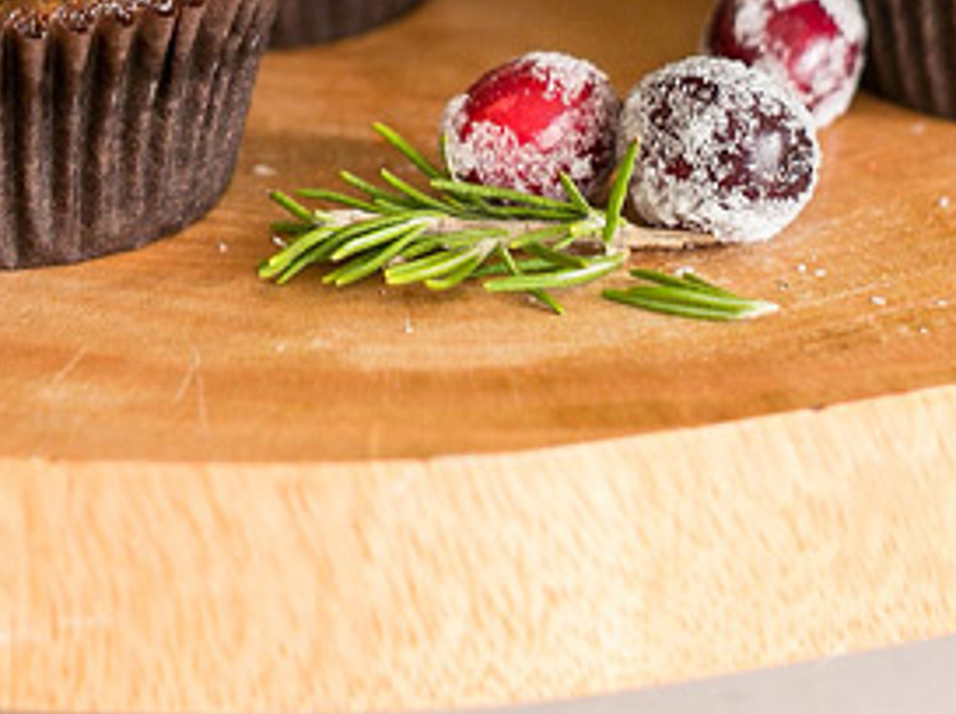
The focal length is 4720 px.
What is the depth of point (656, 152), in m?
0.518
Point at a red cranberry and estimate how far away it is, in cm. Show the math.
Location: (719, 152)
Edge pixels: (628, 110), (810, 190)
Size in pixels = √((810 - 628)² + (190 - 110)²) = 199 px
True size ≈ 2.2 cm
Depth = focal length · true size / size in pixels = 4720 · 2.2 / 199 = 52.2 cm
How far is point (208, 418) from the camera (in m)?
0.482
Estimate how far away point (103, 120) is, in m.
0.521
